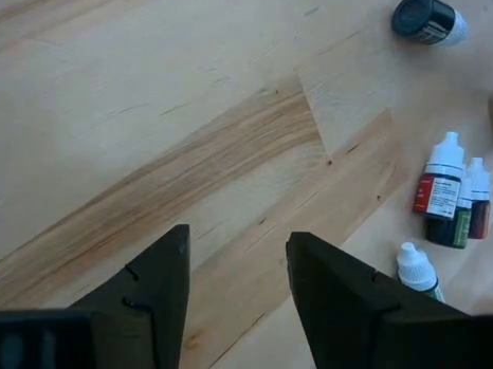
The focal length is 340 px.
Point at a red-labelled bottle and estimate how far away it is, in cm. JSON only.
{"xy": [437, 192], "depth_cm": 18.0}
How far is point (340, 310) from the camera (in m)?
0.073
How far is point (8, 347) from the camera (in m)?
0.036
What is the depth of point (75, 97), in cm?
10.1
